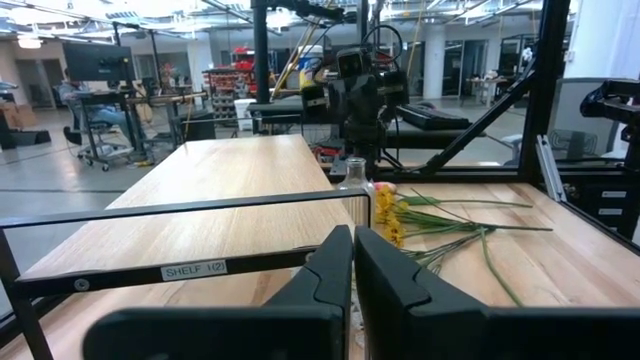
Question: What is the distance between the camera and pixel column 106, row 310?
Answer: 36 centimetres

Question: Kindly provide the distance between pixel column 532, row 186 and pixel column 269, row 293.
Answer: 64 centimetres

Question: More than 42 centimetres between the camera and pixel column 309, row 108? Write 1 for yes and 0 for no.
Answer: 1

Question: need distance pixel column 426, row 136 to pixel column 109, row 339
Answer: 105 centimetres

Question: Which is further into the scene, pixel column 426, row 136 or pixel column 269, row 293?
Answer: pixel column 426, row 136

